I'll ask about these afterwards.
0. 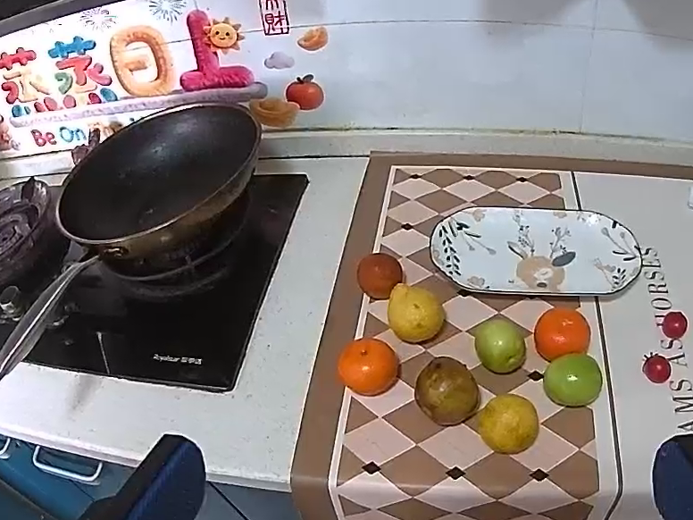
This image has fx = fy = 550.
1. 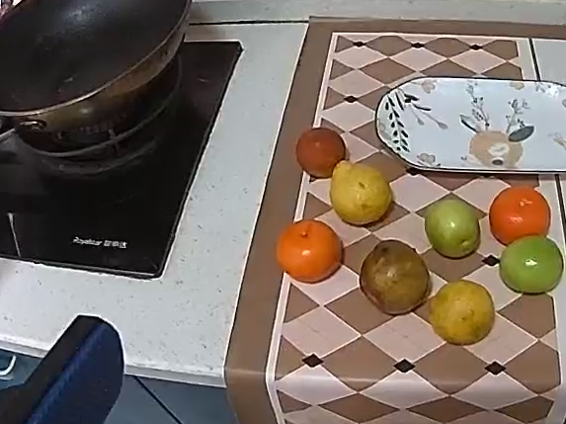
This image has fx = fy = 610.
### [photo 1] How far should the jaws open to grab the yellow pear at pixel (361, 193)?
Around 2.5 inches, I'd say.

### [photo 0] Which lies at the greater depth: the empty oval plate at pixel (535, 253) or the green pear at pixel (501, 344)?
It would be the empty oval plate.

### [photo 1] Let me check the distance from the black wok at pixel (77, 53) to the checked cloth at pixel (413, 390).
Around 23.9 inches.

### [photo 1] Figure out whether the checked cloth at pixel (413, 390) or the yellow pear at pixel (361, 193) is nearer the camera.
Looks like the checked cloth.

